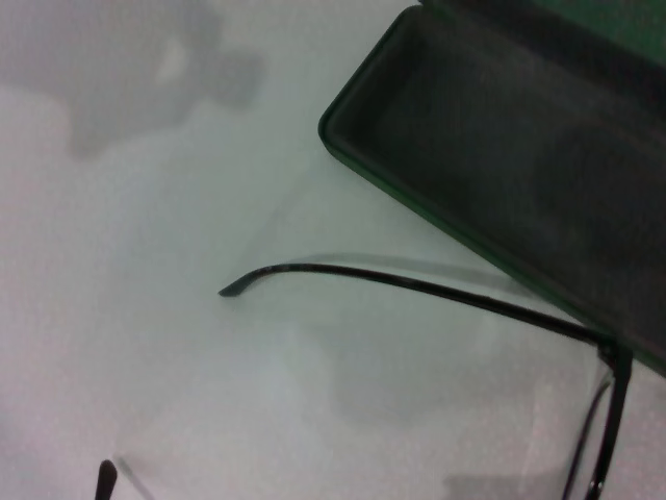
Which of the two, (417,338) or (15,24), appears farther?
(15,24)

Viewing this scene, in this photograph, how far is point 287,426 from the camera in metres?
0.233

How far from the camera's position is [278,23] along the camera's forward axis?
282mm

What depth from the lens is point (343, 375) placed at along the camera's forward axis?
0.764 feet

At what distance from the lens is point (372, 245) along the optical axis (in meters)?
0.242

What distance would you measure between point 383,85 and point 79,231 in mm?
144

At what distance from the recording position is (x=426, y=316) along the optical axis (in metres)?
0.231

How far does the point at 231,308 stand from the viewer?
0.817ft

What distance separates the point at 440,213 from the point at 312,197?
56mm

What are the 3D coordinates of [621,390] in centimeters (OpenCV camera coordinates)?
(9.2, 4.5, 20.8)

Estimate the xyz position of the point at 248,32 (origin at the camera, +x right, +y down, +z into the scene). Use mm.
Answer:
(-41, -98, 285)

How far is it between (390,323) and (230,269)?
0.225 feet

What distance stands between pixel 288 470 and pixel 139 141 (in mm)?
155

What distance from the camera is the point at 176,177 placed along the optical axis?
0.271m

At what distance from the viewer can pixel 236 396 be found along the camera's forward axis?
24.0 cm

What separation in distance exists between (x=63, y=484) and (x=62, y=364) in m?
0.047

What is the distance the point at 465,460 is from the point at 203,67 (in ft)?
0.653

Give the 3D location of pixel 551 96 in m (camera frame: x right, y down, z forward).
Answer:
(0.074, -0.054, 0.222)

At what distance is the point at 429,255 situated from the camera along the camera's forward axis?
23.6 centimetres

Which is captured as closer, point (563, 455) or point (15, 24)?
point (563, 455)
